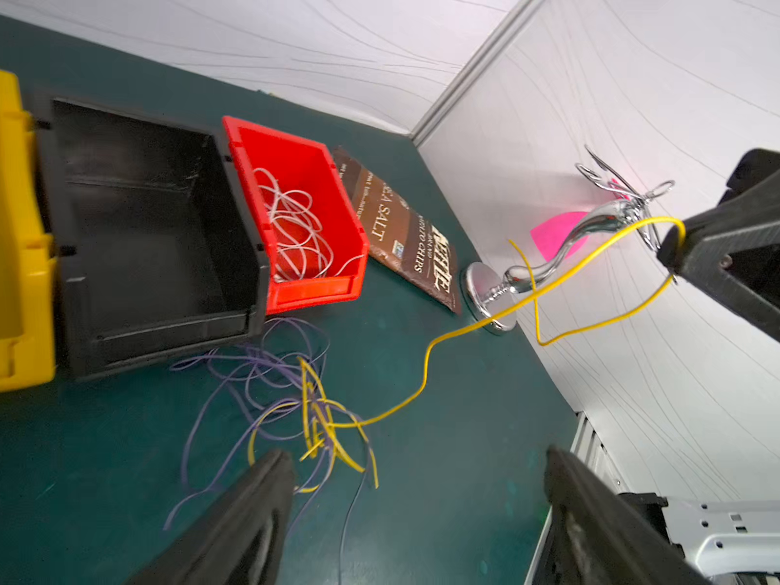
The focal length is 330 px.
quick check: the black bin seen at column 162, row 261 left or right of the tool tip The lateral correction needed for the black bin seen at column 162, row 261 is to the left.
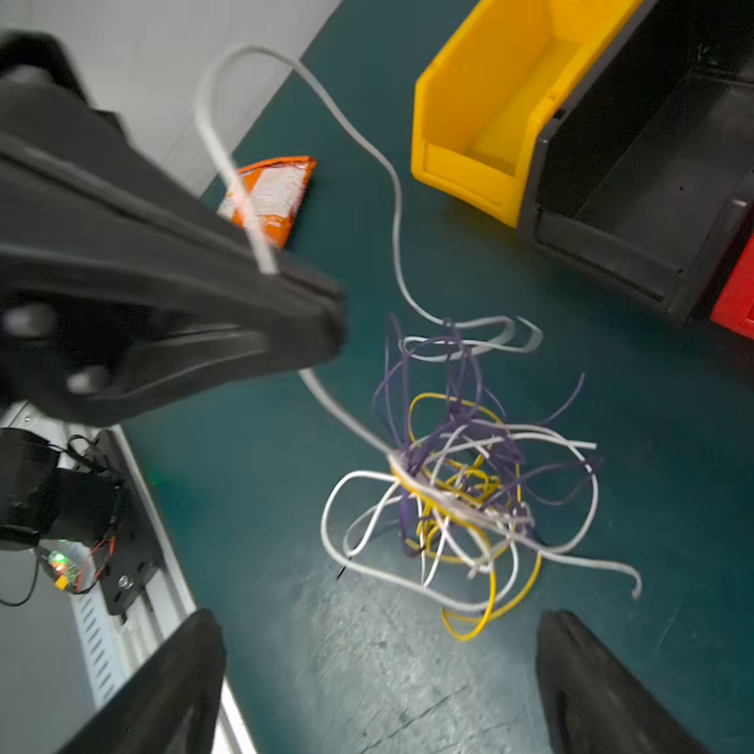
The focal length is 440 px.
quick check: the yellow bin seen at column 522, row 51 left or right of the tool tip The lateral correction needed for the yellow bin seen at column 522, row 51 is to the right.
